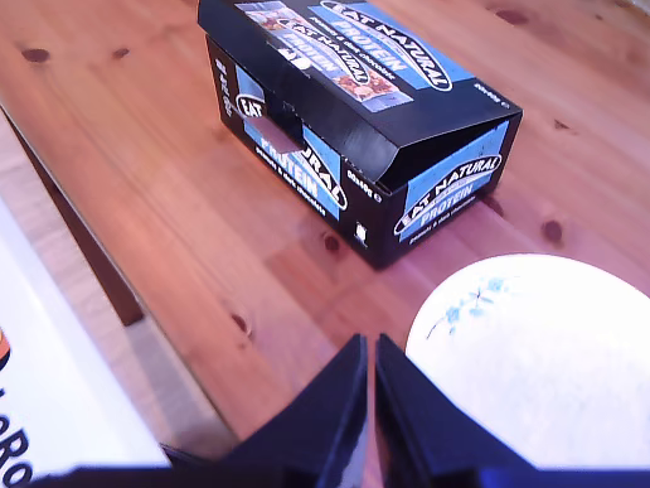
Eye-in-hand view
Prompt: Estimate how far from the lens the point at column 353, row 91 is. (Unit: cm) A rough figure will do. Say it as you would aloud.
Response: Thirty-nine centimetres

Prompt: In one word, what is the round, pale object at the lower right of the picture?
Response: Plate

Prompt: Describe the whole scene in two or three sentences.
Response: A black and blue Eat Natural Protein box sits on a knotty wooden surface, near a pale round plate with a small blue floral design. Dark gripper fingers reach in from the bottom edge. At the lower left is part of a white object with dark lettering.

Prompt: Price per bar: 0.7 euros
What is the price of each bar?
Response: 0.7 euros

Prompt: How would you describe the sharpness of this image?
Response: Slightly soft and grainy

